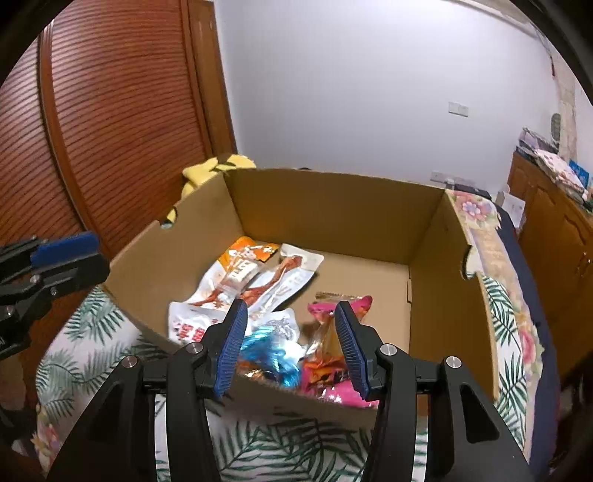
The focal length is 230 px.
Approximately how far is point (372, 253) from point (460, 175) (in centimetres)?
184.6

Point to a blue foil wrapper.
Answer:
[272, 350]

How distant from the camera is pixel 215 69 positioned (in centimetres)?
146.1

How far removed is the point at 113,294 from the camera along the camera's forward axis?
16.9 centimetres

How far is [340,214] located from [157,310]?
253mm

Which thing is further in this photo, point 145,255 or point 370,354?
point 145,255

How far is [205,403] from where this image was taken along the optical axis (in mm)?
179

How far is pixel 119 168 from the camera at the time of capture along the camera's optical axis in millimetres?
617

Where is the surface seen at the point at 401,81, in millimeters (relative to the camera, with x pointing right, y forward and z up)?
(818, 1205, 1205)

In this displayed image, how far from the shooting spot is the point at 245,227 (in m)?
0.366

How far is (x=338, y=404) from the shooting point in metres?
0.082

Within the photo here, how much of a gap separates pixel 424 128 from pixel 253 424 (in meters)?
1.931

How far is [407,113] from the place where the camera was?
1349 mm

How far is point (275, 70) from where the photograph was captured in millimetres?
1464

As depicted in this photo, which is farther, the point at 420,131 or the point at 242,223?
the point at 420,131

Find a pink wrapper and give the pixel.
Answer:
[356, 307]

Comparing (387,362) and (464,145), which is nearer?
(387,362)

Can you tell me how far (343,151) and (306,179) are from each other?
1.700 meters

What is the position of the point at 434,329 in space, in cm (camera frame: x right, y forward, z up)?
(13.0, 16.6, -7.5)
